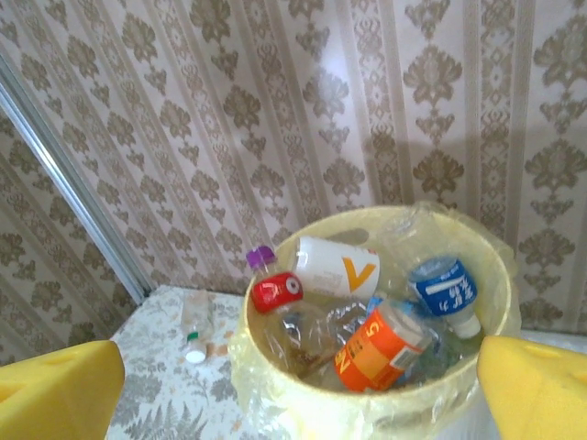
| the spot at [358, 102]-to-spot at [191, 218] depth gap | 10.8 inches |
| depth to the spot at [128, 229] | 34.7 inches |
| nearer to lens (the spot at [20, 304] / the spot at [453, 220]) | The spot at [453, 220] |
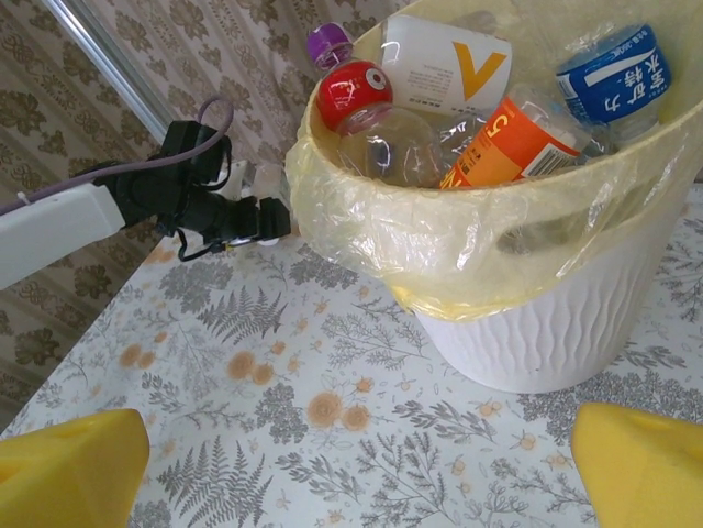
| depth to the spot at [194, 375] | 23.4 inches |
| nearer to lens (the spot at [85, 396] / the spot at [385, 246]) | The spot at [385, 246] |
